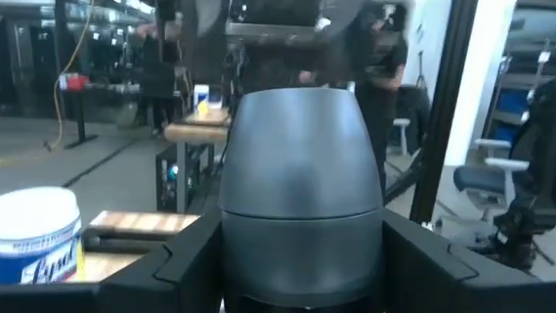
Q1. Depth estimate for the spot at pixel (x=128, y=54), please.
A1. The camera is 3.56 m from the spot at pixel (x=128, y=54).

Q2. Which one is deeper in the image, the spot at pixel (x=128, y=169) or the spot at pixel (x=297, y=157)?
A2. Probably the spot at pixel (x=128, y=169).

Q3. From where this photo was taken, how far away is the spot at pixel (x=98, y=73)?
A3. Roughly 3.60 m from the viewpoint.

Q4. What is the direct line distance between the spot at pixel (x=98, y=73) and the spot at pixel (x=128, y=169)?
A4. Roughly 1.24 m in a straight line.

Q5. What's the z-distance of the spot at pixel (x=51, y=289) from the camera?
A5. Estimated at 0.03 m.

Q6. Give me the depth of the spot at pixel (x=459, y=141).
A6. 3.89 m or so.

